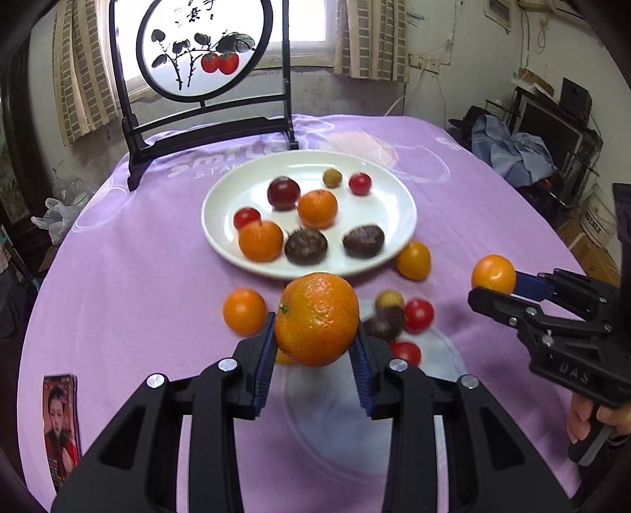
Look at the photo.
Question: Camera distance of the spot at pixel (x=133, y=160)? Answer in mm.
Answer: 374 mm

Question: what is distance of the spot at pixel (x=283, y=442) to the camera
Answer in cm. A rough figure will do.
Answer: 14 cm

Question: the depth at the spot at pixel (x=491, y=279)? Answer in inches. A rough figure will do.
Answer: 5 in

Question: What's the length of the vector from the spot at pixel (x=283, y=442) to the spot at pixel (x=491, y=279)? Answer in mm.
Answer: 184 mm

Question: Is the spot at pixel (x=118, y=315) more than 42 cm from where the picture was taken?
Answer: no

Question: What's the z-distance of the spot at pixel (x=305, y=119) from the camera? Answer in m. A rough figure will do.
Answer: 0.54 m

